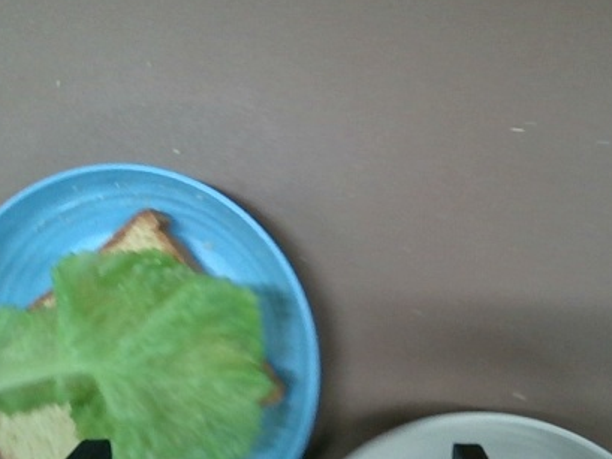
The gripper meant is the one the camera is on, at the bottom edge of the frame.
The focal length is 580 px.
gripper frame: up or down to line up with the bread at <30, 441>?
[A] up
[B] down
B
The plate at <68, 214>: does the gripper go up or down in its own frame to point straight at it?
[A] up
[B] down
A
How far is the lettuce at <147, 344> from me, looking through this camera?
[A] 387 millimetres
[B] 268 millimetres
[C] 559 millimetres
B
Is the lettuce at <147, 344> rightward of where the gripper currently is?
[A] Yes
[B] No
B
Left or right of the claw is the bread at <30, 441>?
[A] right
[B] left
B
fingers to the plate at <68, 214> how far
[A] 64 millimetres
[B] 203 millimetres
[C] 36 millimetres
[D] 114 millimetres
B
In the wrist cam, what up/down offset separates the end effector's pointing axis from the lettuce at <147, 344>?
up: 2 millimetres
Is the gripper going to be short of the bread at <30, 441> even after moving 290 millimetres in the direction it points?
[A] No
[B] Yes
A
